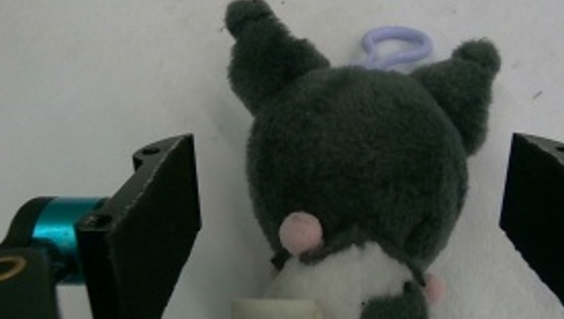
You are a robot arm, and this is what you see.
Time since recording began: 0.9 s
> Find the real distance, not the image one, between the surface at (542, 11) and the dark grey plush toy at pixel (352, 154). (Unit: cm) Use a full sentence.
Measured in 3D, the distance from the surface at (542, 11) to the dark grey plush toy at pixel (352, 154) is 13.2 cm.
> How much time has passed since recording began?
0.9 s have passed since recording began.
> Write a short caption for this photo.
A dark grey plush toy with a pale purple clip lies on a white surface between two black gripper jaws.
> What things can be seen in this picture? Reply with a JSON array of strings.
["dark grey and white plush toy", "light purple plastic clip", "black gripper jaws", "teal metallic part", "white surface"]
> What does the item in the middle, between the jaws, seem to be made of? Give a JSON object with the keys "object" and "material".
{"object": "stuffed toy", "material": "soft plush fabric"}
